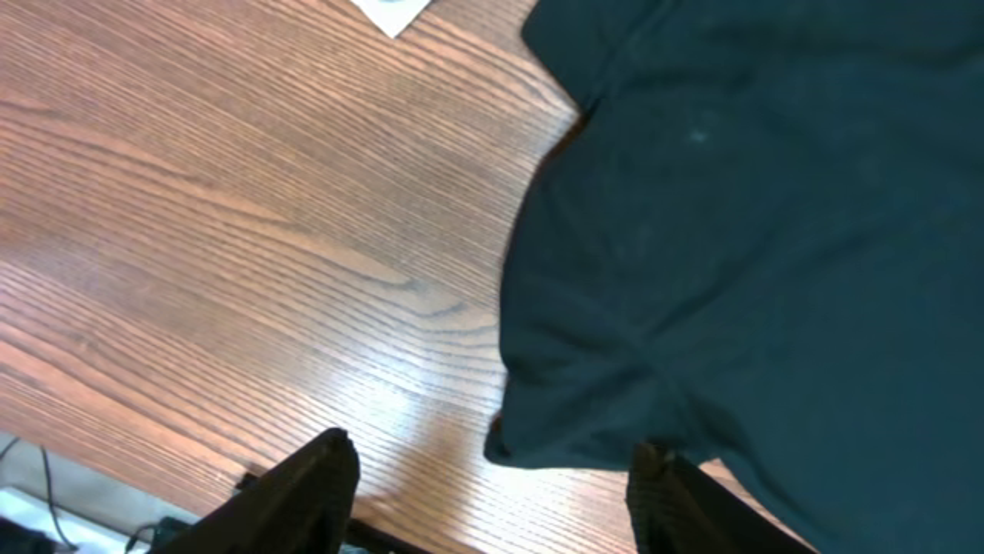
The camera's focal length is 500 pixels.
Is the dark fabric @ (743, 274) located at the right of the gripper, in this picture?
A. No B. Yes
B.

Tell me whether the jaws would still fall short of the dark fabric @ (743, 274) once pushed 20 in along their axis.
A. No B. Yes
A.

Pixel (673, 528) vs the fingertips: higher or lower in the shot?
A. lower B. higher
A.

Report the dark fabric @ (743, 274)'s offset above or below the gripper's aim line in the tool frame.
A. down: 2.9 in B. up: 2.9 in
A.

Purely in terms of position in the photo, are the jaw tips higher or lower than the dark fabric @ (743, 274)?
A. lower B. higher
A.

